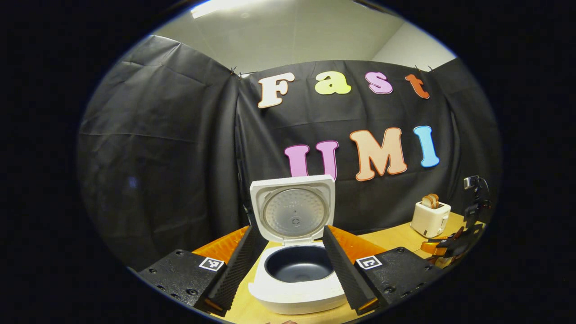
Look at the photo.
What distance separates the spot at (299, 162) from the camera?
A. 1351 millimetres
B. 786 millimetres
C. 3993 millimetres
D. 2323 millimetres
B.
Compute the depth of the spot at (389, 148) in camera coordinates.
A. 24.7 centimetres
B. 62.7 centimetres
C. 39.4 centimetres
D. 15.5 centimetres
B.
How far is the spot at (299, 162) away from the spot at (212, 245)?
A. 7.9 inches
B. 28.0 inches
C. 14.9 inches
B.
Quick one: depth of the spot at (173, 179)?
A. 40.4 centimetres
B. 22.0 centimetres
A.
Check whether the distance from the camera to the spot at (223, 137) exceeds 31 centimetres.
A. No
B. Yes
B.
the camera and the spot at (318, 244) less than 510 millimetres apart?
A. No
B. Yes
B.
